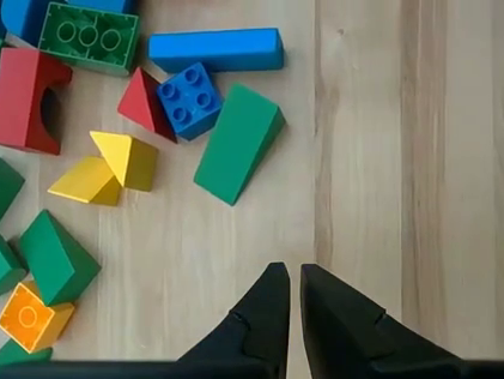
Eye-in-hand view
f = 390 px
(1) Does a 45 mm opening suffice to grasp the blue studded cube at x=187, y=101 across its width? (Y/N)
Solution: Y.
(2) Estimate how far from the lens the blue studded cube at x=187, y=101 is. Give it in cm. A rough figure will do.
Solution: I'd estimate 22 cm.
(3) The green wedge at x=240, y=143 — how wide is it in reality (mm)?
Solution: Probably around 32 mm.
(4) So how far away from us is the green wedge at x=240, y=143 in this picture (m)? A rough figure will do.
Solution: 0.22 m or so.
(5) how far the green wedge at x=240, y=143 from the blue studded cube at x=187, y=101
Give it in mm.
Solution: Roughly 41 mm.
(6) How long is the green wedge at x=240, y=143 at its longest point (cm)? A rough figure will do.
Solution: That's around 6 cm.
